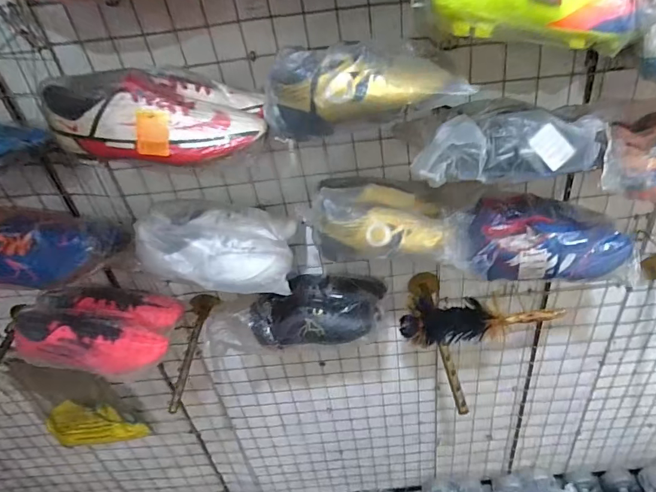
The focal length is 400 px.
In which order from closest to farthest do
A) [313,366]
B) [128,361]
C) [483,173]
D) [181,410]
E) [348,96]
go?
1. [348,96]
2. [483,173]
3. [128,361]
4. [313,366]
5. [181,410]

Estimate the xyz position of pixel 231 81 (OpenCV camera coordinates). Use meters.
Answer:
(-0.154, -0.268, 0.667)

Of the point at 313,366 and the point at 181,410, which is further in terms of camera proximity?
the point at 181,410

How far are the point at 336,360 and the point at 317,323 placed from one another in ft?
1.082

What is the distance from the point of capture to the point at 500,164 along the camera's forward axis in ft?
1.758

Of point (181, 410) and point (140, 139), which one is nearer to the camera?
point (140, 139)

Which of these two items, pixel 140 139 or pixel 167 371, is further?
pixel 167 371

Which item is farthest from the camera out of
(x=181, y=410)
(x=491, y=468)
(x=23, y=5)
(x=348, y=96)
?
(x=491, y=468)

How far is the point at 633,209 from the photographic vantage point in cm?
75.1

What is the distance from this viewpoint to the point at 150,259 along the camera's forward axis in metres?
0.659

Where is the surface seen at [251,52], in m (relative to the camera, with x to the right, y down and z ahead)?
(-0.119, -0.305, 0.643)

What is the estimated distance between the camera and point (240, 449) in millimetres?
1281

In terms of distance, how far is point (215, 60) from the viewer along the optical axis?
0.650 metres

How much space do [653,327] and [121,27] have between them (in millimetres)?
1282

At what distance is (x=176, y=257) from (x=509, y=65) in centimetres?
61.8

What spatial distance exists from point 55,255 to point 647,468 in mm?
1715

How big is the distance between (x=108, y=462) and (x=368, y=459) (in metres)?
0.869

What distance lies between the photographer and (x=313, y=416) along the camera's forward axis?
1187 millimetres

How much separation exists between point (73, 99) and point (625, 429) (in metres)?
1.623

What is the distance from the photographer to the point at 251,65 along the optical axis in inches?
25.71

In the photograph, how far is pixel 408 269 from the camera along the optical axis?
0.864 metres

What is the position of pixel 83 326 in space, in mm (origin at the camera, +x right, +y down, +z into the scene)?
(-435, 144, 763)

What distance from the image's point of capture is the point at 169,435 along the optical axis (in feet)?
4.118
